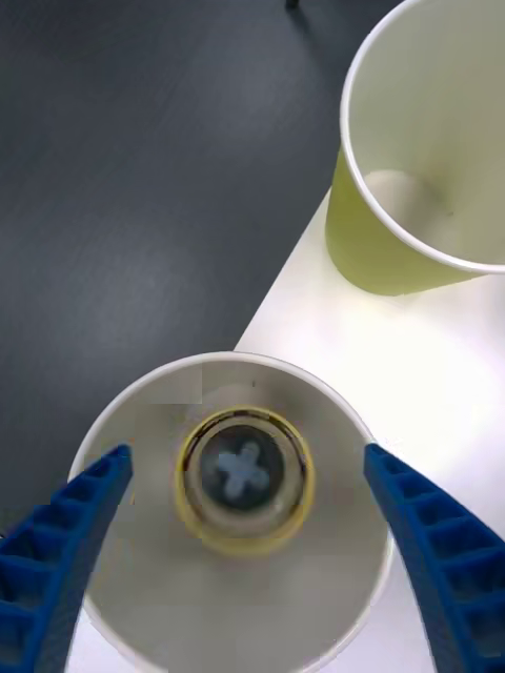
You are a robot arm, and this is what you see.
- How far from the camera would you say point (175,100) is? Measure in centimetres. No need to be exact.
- Roughly 134 centimetres
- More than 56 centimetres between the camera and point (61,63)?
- Yes
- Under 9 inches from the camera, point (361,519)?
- No
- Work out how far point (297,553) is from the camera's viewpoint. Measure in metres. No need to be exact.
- Roughly 0.36 metres
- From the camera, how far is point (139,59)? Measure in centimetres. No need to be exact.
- Roughly 136 centimetres
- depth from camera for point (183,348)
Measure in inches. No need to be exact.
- Roughly 49 inches
